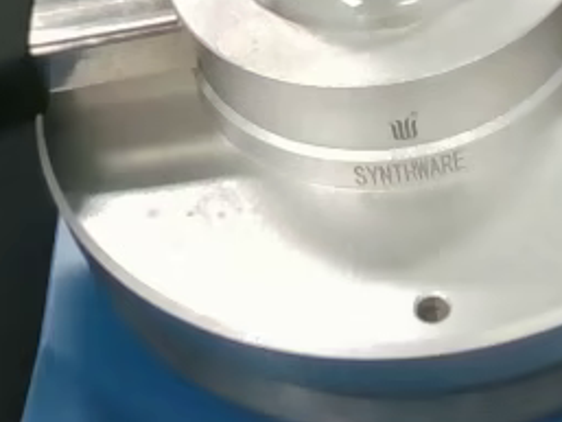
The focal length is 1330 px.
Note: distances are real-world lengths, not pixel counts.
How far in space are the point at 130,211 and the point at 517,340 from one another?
0.079m

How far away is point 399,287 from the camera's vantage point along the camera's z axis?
0.784ft

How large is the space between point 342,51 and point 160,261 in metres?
0.054

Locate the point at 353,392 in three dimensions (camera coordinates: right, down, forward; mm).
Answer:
(13, 32, 241)

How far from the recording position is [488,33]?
224 millimetres

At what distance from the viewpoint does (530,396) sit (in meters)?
0.242

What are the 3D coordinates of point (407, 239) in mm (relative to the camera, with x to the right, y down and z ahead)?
(23, 5, 243)

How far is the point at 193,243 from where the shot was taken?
252 mm

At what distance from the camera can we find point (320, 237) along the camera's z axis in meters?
0.248

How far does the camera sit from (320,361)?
23.5 centimetres

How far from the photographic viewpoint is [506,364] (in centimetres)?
23.4

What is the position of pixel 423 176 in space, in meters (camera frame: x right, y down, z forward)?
(0.025, -0.006, 0.240)

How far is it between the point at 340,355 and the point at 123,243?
0.049 metres

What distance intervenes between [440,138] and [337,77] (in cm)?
2.2

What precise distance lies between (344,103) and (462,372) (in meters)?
0.050

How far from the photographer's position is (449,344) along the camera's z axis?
0.230m

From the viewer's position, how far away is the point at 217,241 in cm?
25.2
